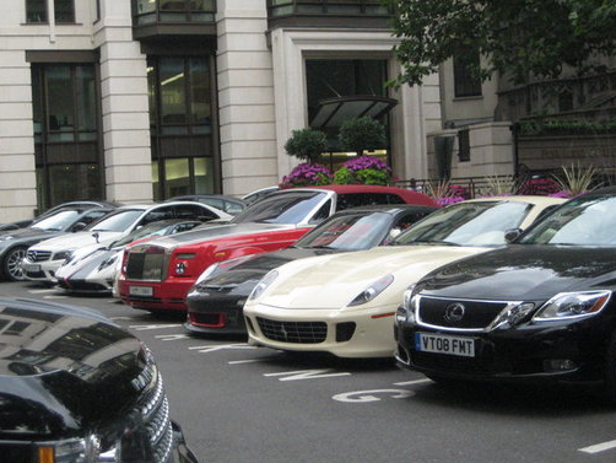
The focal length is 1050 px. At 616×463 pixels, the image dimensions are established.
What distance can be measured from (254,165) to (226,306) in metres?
25.2

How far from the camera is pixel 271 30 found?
115 feet

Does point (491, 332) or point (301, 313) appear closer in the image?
point (491, 332)

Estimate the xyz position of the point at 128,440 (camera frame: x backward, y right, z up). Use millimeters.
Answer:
(-2857, -491, -570)

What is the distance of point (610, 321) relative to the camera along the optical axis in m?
6.63

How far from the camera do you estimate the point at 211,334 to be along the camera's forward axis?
1155 centimetres

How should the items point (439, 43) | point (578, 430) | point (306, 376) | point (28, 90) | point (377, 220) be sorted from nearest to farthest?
point (578, 430) → point (306, 376) → point (377, 220) → point (439, 43) → point (28, 90)

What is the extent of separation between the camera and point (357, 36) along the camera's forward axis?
1385 inches

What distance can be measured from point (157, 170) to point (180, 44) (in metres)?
4.40

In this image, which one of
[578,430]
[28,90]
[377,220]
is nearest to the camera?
[578,430]

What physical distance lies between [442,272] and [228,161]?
93.2ft

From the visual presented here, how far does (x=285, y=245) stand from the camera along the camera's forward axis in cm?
1261

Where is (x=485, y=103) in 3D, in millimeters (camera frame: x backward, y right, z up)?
(-46068, 7764, 5589)

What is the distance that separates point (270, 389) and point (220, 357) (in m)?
1.87

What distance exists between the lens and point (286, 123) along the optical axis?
34.5 metres

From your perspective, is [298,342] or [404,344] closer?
[404,344]

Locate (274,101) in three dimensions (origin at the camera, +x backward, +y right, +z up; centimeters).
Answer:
(-3556, -114, 441)

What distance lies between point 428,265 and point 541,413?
236 cm

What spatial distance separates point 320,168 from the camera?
75.4 feet

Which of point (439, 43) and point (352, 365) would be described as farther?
point (439, 43)

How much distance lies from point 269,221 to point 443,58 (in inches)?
318

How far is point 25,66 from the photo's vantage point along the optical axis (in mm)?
35790

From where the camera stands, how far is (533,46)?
18191 mm
